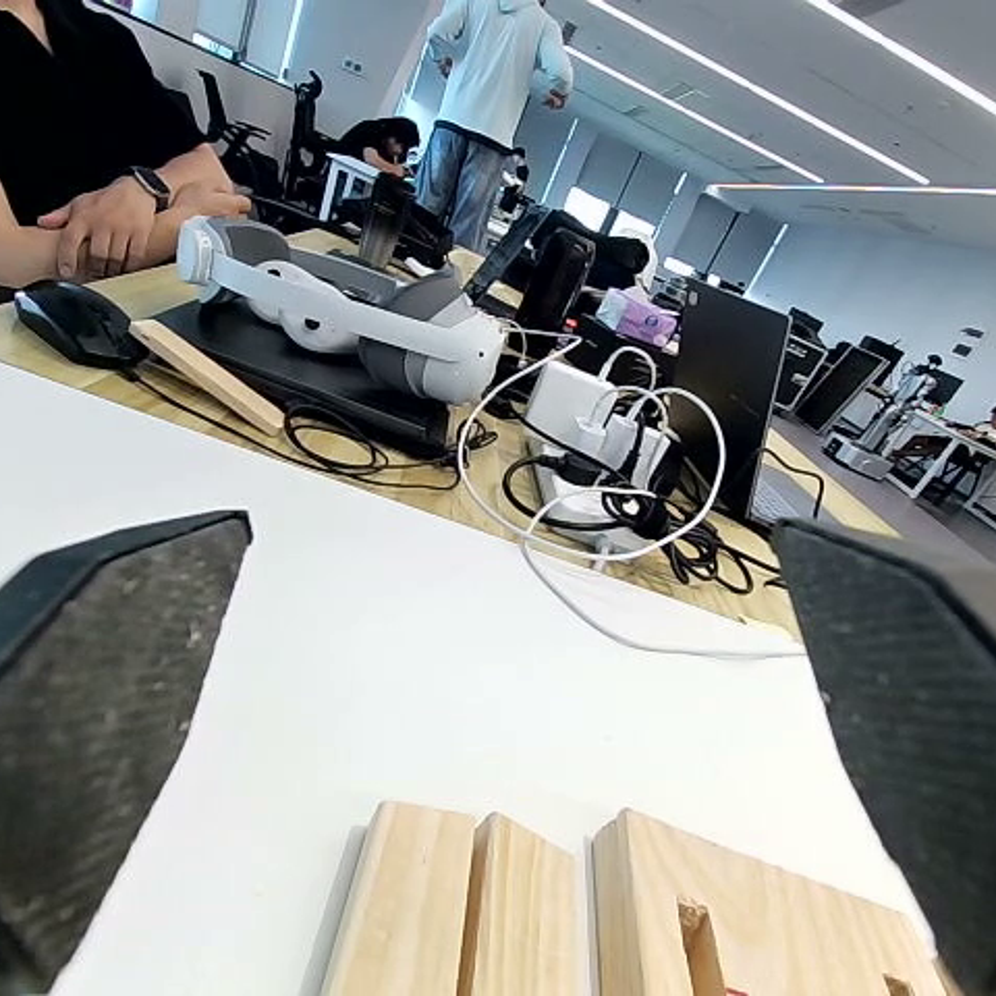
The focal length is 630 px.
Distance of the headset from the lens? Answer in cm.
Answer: 53.9 centimetres
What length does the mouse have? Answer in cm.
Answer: 10.1 centimetres
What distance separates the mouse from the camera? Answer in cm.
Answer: 47.0 centimetres
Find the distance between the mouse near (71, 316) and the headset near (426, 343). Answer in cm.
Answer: 26.4 centimetres
